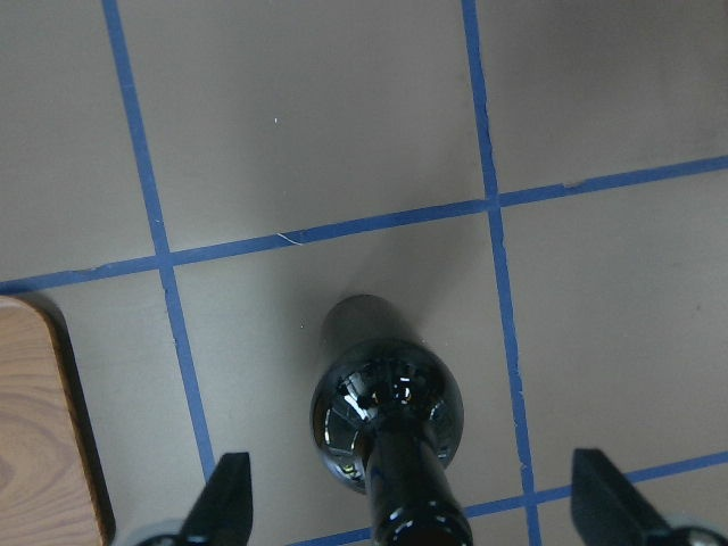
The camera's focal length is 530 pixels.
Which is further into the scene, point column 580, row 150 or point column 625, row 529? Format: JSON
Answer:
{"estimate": "point column 580, row 150"}
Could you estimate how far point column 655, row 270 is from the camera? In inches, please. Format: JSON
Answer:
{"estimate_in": 15.9}
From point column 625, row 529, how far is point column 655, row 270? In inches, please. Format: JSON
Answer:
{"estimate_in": 13.3}
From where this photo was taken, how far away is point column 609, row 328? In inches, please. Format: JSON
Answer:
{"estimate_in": 16.1}
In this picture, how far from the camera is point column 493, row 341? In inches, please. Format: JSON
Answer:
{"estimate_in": 15.8}
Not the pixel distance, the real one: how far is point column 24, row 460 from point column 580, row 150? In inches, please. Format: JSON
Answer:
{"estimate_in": 18.3}
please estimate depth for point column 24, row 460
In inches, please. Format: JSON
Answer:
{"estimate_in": 15.1}
